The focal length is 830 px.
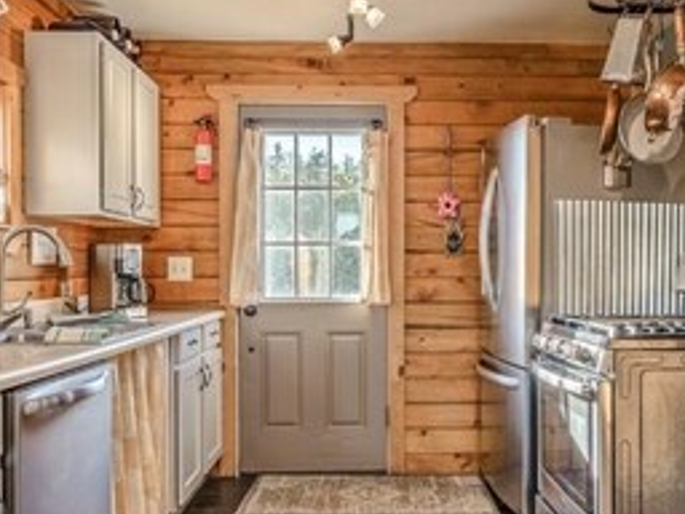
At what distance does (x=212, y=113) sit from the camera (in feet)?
15.1

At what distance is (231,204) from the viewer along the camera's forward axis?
4576 millimetres

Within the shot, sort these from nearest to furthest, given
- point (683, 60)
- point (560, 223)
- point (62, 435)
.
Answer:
point (62, 435) < point (683, 60) < point (560, 223)

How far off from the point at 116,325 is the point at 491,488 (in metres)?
2.05

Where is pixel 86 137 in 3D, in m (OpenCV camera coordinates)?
(-1.05, -0.49, 3.55)

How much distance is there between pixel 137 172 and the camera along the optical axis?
13.3 feet

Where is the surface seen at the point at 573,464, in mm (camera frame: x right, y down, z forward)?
(814, 728, 2833)

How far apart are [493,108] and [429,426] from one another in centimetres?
179

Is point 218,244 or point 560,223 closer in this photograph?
point 560,223

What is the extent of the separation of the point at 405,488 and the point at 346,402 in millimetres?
609

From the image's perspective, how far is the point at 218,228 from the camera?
15.1 feet

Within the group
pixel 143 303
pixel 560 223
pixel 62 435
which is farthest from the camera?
pixel 143 303

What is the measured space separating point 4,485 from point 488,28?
10.8 ft

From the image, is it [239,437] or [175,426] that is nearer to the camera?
[175,426]

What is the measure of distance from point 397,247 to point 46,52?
6.51 ft

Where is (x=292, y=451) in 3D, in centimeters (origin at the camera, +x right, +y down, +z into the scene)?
(-27, 108, 459)

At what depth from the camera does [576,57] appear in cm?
453

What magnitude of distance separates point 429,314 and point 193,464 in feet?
4.99

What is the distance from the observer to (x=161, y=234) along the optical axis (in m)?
4.63

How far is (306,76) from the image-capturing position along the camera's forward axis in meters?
4.58

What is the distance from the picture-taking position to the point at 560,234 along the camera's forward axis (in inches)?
136

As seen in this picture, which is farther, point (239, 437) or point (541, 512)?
point (239, 437)

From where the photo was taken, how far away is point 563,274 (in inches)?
136
